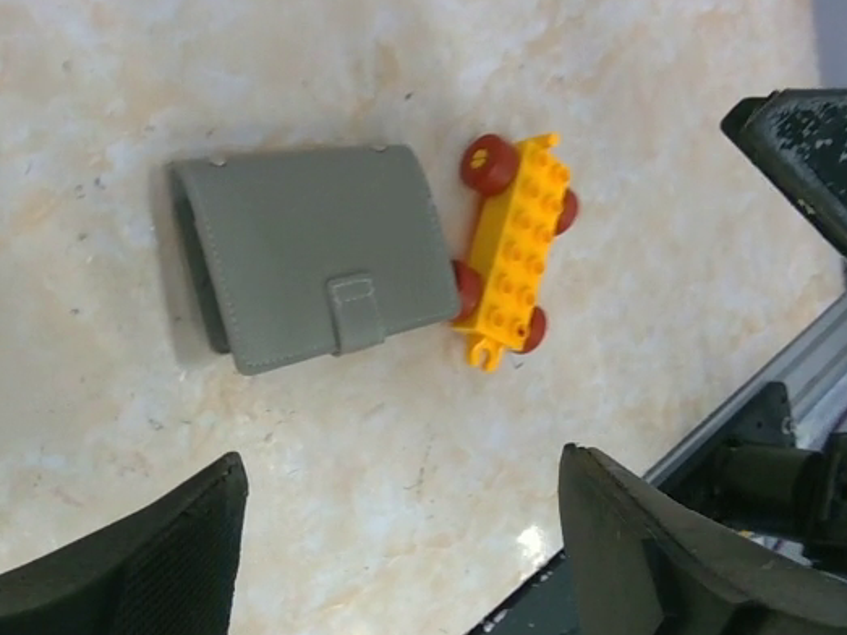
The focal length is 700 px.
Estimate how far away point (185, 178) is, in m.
0.250
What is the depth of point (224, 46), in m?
0.265
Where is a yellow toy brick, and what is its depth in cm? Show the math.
Location: (514, 172)
Edge pixels: (511, 348), (521, 141)
Size in pixels = sqrt((521 - 511)**2 + (348 - 141)**2) = 207 px
Actual size ~ 9.8 cm
Depth = focal length * actual size / size in pixels = 700 * 9.8 / 207 = 33.1 cm
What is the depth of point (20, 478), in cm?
23.5
